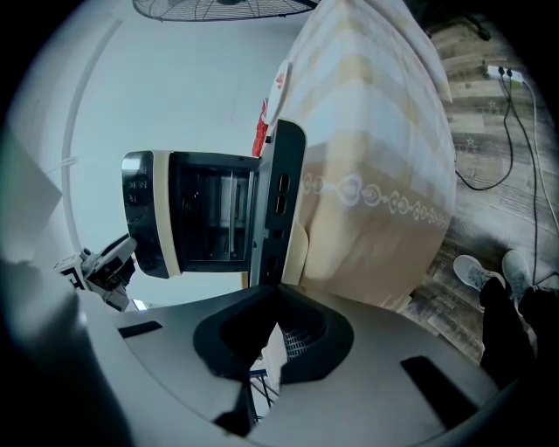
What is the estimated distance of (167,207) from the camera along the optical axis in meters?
0.176

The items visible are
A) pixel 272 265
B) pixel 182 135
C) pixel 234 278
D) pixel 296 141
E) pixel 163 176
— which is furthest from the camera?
pixel 234 278

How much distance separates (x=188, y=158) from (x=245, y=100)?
547 millimetres

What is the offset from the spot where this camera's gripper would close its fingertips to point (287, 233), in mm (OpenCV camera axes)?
(13, -44, -11)

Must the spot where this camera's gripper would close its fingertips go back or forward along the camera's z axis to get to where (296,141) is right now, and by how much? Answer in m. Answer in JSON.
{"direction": "back", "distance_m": 0.028}

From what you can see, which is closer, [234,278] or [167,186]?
[167,186]

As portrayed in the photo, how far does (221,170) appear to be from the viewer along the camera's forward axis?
7.68 inches

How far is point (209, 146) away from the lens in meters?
0.500

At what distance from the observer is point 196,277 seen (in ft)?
2.198

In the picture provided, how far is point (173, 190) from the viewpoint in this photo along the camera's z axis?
0.586 feet

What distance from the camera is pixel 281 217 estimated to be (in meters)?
0.092

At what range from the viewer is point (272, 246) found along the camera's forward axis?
9.6 centimetres

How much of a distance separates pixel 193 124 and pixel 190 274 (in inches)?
30.82

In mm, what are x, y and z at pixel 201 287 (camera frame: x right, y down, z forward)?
(-488, 412, 701)

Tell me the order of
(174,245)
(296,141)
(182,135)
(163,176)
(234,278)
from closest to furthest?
(296,141) < (163,176) < (174,245) < (182,135) < (234,278)

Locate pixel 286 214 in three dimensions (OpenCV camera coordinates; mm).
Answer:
(4, -5, 92)

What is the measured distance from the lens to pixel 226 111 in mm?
466

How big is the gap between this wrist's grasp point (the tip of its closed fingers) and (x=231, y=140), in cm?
62.4

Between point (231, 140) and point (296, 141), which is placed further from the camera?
point (231, 140)

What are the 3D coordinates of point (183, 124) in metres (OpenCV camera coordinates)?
(-0.429, -0.436, 0.432)

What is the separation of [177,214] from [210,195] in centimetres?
6.5

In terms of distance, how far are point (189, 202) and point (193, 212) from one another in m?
0.018

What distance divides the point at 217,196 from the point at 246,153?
0.443 metres

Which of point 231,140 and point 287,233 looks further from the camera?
point 231,140

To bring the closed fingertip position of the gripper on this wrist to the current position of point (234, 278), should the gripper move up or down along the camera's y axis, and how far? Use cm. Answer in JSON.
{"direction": "down", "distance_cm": 29.5}

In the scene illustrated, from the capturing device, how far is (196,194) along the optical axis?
19.7 centimetres

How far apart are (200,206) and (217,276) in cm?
65.4
